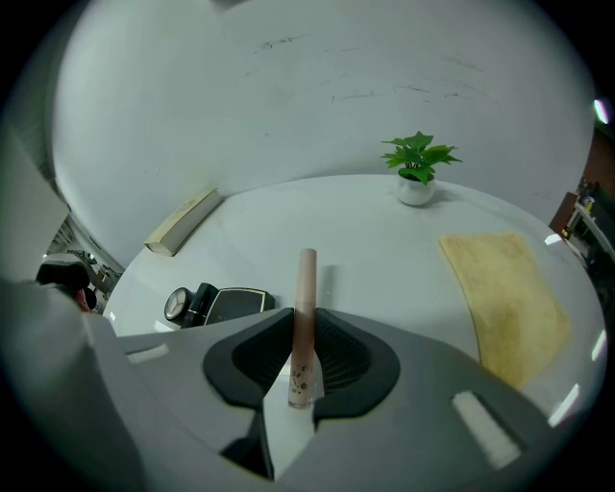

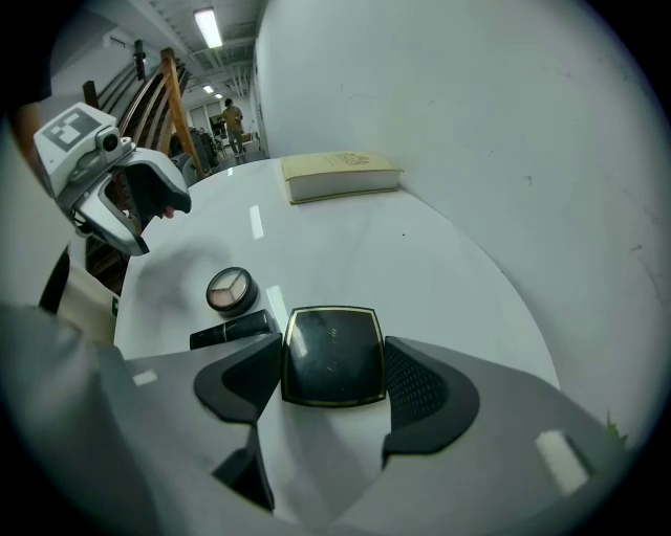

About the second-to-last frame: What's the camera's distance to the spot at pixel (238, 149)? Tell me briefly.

308 mm, roughly.

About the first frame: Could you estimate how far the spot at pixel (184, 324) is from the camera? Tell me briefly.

117 mm from the camera.

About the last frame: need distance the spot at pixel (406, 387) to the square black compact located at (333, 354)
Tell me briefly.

Just about 46 mm.

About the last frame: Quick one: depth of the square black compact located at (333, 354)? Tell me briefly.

About 90 mm from the camera.

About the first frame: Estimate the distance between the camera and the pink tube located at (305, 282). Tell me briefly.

Approximately 121 mm.

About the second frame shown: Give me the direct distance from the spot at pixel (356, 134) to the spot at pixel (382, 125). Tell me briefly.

Around 107 mm.

